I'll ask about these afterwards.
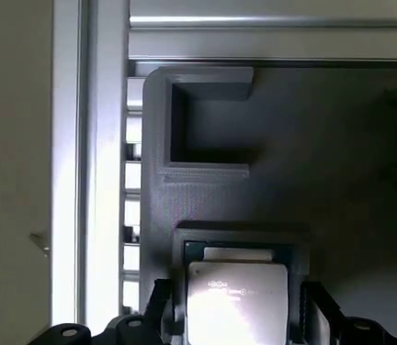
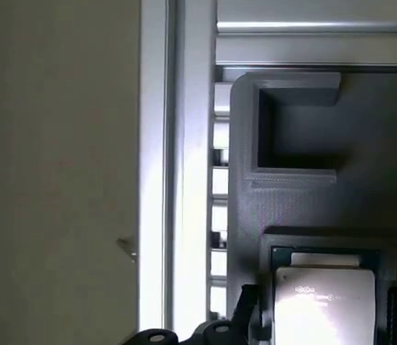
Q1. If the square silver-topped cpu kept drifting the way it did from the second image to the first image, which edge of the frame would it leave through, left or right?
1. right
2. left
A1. 2.

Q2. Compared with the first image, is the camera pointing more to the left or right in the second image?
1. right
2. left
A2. 2.

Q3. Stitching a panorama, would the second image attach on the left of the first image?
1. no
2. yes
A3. 2.

